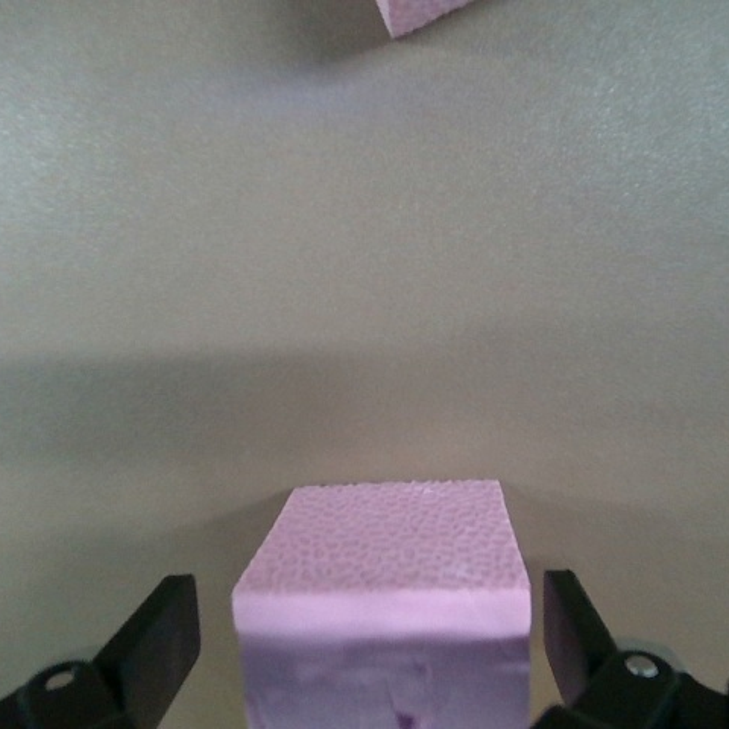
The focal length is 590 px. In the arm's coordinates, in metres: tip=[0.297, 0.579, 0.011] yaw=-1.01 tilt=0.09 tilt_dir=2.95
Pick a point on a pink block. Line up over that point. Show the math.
Pink block: pixel (383, 593)
Spot straight below the gripper: (373, 580)
Offset right in the picture: about 0.008 m
Offset up in the picture: about 0.024 m (as if seen from straight overhead; perspective puts the point's pixel below the landing spot)
Picture right, in the arm's axes = (cos(yaw), sin(yaw)) = (cos(-1.01), sin(-1.01)) = (0.532, -0.847)
Picture up, in the arm's axes = (-sin(yaw), cos(yaw)) = (0.847, 0.532)
Move = offset right * picture right + offset up * picture up = 0.008 * (0.532, -0.847) + 0.024 * (0.847, 0.532) = (0.025, 0.006) m
New position = tip + move = (0.297, 0.579) + (0.025, 0.006) = (0.322, 0.585) m
Length of the move = sqrt(0.025^2 + 0.006^2) = 0.026 m
Lined up before the move (within 0.02 m)? 0.026 >= 0.02, so no
